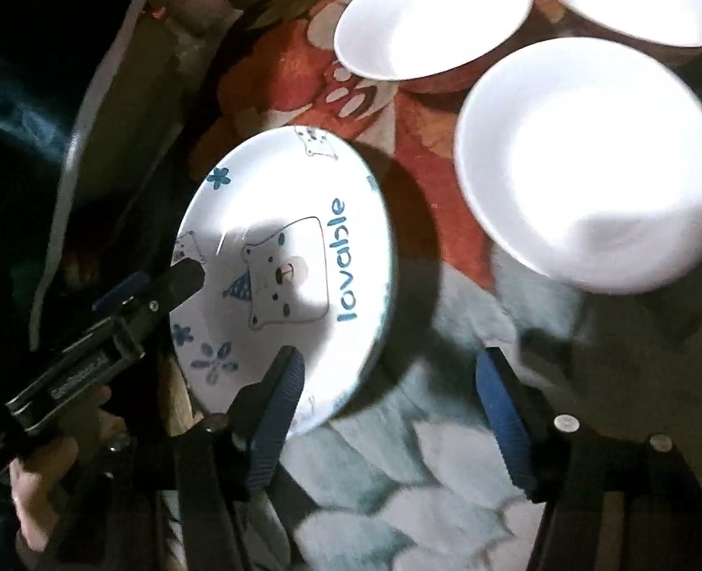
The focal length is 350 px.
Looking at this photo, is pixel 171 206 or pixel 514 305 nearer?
pixel 514 305

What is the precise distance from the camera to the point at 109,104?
25.5 cm

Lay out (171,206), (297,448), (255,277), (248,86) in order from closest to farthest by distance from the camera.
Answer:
(297,448)
(255,277)
(248,86)
(171,206)

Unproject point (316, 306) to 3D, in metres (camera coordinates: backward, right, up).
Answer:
(-0.200, -0.020, -0.012)

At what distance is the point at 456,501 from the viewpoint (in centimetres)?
15.0

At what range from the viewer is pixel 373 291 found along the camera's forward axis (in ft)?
0.587

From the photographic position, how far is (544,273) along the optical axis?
3.97 inches

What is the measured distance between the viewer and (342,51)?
161mm

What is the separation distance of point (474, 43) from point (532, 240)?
4.98 inches

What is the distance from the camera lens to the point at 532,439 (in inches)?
2.68

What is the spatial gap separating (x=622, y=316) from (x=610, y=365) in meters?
0.023

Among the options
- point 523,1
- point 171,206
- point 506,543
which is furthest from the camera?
point 171,206

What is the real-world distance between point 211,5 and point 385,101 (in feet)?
1.052

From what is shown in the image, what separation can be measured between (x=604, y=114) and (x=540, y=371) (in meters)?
0.122

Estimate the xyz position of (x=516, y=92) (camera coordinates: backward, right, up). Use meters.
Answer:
(-0.119, 0.069, 0.082)

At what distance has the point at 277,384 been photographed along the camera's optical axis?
99 millimetres

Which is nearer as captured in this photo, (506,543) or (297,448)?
(506,543)

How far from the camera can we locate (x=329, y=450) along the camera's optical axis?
0.194m

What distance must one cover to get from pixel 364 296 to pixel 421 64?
14.2 cm

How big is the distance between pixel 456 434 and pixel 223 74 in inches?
15.73

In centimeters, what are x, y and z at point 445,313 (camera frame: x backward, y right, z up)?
(-16.7, 4.7, -1.4)

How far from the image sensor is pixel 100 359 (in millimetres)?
120

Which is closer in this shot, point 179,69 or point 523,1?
point 523,1
